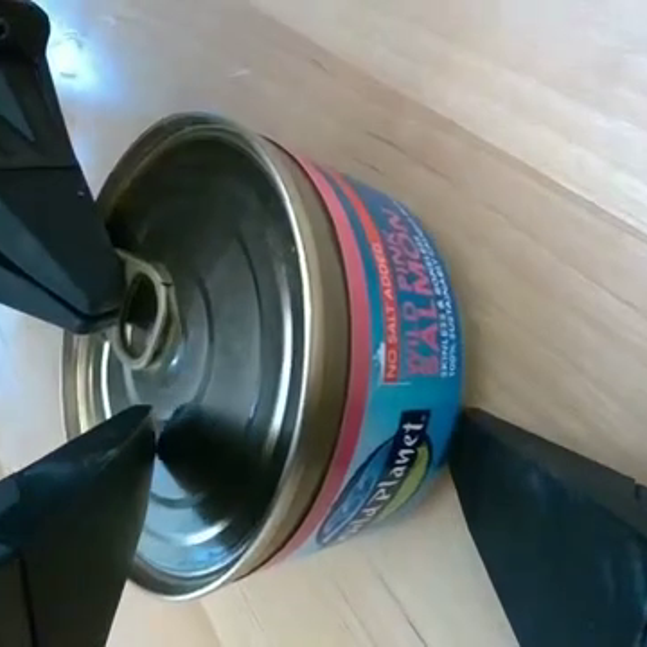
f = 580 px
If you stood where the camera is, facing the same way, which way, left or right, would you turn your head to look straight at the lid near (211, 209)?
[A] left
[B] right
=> A
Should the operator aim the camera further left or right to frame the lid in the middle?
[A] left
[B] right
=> A
